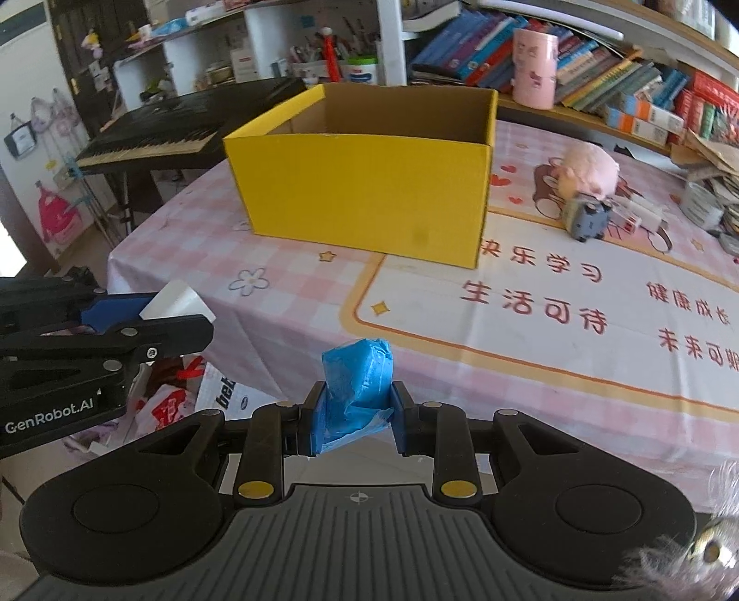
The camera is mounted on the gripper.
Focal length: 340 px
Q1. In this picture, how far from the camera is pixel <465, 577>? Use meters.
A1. ~0.035 meters

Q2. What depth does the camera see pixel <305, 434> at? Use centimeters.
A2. ~9.6 centimeters

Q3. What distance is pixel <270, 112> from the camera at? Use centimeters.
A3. ~31.8 centimeters

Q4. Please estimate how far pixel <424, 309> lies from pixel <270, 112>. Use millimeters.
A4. ~260 millimeters

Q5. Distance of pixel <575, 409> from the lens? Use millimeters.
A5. ~194 millimeters

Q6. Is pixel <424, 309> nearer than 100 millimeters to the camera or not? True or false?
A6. False

